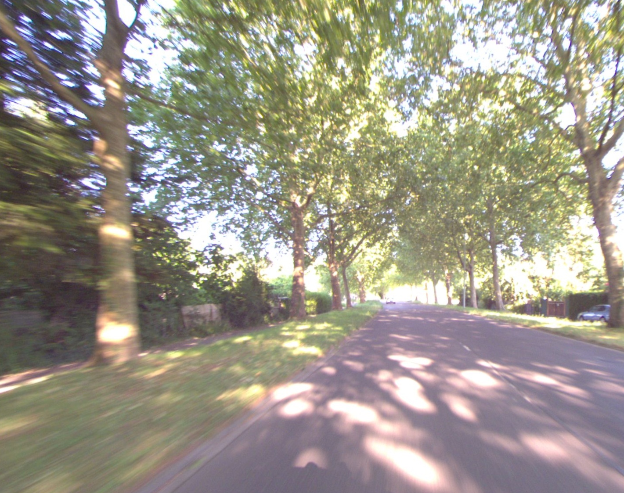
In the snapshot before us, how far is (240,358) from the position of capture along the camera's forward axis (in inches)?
388

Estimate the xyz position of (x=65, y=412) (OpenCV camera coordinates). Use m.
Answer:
(-3.03, 2.16, 5.73)

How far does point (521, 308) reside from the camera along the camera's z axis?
40.3m

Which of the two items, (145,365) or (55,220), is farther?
(145,365)

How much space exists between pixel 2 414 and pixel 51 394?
113 cm

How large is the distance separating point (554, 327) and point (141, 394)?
14.6 meters

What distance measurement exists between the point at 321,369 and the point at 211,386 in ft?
9.06

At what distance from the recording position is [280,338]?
46.2 feet

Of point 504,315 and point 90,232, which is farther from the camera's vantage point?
point 504,315

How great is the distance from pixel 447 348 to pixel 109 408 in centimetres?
850

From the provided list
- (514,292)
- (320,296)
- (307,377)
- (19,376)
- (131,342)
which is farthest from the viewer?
(320,296)

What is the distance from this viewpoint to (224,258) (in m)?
27.8

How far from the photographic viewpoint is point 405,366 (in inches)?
344

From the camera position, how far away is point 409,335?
15209 millimetres

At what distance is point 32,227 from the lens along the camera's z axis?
808 centimetres

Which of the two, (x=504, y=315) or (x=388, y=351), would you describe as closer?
(x=388, y=351)

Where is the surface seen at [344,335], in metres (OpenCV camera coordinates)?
(1.30, 3.31, 14.78)

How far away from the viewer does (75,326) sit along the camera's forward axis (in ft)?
48.9

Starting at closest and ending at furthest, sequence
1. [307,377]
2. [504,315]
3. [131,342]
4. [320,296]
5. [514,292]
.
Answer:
[307,377]
[131,342]
[504,315]
[514,292]
[320,296]

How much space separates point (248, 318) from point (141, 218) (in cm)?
1552

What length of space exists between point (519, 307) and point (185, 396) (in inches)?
1703

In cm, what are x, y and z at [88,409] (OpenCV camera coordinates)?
(-287, 221, 593)

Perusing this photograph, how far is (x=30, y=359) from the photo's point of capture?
44.9ft
